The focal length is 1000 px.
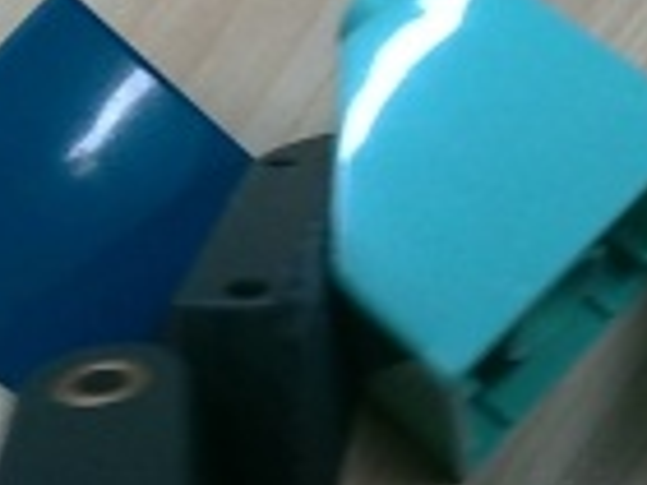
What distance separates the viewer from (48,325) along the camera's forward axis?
92 mm

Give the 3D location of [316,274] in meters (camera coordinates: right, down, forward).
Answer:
(0.000, 0.002, 0.070)

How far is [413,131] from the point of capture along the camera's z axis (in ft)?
0.248

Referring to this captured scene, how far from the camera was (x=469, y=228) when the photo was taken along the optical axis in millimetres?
71

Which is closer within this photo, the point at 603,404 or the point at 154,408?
the point at 154,408

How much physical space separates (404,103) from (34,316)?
0.125 feet

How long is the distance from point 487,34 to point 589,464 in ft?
0.152

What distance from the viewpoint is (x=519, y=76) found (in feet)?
0.248

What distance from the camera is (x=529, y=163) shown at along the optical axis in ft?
0.238

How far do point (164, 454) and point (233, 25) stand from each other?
0.268 ft

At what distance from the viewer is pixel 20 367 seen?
92mm

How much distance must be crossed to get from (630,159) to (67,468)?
43 millimetres

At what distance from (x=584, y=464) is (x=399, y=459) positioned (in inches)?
0.74

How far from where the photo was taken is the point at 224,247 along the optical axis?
7.3 cm

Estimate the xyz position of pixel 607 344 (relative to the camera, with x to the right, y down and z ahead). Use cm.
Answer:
(3.0, 1.1, 10.4)

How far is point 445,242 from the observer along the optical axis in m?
0.071

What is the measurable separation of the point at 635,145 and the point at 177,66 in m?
0.072

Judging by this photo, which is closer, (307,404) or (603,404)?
(307,404)

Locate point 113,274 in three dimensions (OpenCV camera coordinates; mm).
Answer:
(-18, 3, 91)

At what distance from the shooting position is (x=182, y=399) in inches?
2.57

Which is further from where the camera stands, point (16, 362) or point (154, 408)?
point (16, 362)
